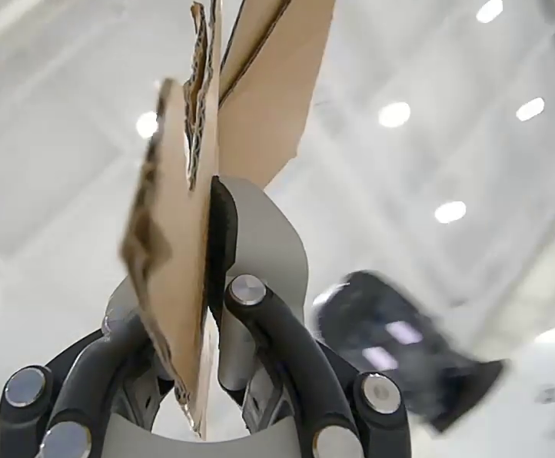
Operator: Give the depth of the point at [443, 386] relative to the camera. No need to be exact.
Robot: 22 in from the camera.
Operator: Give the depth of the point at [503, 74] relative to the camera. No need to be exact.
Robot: 149 in from the camera.
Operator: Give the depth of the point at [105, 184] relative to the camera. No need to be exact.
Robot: 110 in from the camera.
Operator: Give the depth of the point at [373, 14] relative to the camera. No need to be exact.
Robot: 122 in from the camera.
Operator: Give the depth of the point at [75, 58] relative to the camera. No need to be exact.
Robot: 97 in from the camera.
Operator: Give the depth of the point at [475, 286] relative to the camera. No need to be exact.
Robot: 172 in from the camera.
